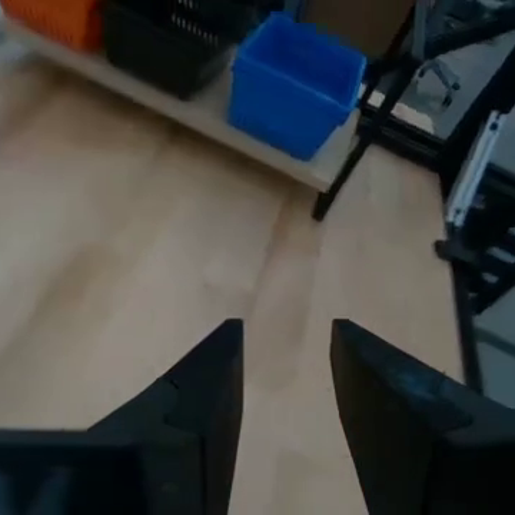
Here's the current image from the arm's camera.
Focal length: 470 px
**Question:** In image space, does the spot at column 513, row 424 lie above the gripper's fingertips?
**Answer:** no

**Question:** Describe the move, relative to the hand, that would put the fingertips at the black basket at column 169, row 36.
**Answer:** 3.3 inches to the left, then 4.1 inches up, then 14.1 inches forward

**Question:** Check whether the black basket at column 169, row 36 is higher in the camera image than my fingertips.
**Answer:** yes

